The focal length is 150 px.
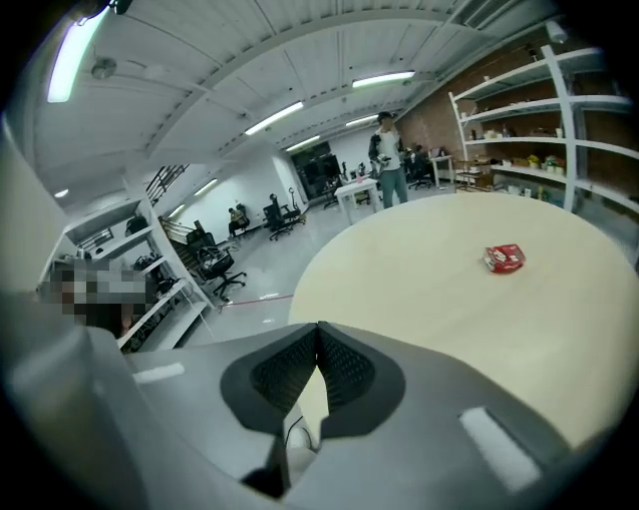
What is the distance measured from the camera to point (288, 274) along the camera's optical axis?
2.161 meters

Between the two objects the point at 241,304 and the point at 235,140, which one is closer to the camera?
the point at 241,304

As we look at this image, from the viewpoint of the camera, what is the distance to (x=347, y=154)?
5.303 m

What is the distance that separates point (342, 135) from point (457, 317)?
6.774 metres

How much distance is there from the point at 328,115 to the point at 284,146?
1886 millimetres

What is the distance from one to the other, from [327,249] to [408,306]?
368mm

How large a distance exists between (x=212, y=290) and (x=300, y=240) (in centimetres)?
200.9

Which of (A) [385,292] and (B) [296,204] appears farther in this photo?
(B) [296,204]

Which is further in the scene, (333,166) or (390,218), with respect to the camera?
(333,166)

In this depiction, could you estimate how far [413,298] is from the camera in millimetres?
267

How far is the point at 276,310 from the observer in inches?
60.69

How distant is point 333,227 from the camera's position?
329.3cm

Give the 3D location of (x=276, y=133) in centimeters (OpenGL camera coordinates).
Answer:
(-133.6, 374.5, -387.7)

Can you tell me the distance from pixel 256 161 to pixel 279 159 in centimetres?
85.2

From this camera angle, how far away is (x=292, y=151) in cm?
536.2

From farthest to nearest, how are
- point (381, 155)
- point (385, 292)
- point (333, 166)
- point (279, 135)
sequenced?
point (333, 166) → point (279, 135) → point (381, 155) → point (385, 292)

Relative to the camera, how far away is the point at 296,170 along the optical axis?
575.8 centimetres

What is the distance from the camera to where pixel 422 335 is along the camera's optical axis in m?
0.207

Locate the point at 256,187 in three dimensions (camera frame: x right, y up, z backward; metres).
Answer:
(-2.184, 2.322, -4.796)

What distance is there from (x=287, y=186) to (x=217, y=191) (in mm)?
2676

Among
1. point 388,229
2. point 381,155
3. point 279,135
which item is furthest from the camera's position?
point 279,135

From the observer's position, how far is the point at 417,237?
42.8cm

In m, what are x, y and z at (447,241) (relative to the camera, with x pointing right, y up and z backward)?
(0.359, 0.037, -0.351)
